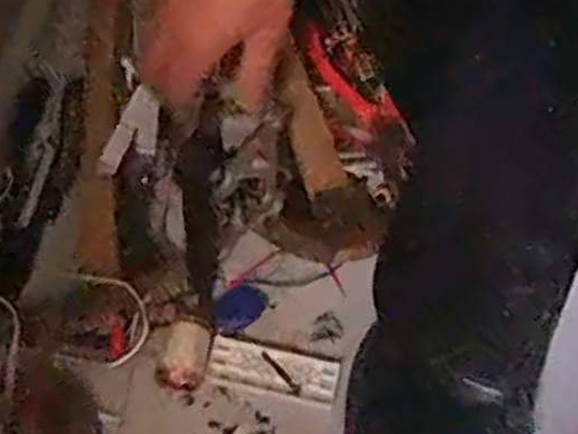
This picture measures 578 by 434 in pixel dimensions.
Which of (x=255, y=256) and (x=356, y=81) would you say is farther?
(x=356, y=81)

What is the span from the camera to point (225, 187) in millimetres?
558

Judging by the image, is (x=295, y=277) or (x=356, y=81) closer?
(x=295, y=277)

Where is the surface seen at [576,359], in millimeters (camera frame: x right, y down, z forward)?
(197, 98, 576)

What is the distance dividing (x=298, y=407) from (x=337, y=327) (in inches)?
2.50

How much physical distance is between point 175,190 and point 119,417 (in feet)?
0.567

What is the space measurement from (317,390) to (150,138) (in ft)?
0.715

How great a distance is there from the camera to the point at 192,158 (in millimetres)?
602

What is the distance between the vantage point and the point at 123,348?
532 millimetres

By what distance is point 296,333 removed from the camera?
552 mm

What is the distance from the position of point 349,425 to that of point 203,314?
119 millimetres

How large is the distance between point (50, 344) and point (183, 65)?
0.660 feet

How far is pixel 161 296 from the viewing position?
1.798 feet

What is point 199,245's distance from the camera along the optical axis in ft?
1.960

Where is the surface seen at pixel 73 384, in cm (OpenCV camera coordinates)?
(-13.8, 10.8, 51.5)

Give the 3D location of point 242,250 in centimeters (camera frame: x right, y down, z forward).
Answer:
(-3.3, 2.4, 58.7)

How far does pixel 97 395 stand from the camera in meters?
0.515

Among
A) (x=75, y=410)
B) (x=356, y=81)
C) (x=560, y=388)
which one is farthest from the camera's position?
(x=356, y=81)

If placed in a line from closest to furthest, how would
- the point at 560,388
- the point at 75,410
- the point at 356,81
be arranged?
the point at 75,410 < the point at 560,388 < the point at 356,81

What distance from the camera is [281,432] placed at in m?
0.512

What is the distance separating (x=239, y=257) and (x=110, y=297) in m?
0.098

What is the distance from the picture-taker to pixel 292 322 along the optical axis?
0.555 meters

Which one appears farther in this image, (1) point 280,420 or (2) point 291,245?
(2) point 291,245
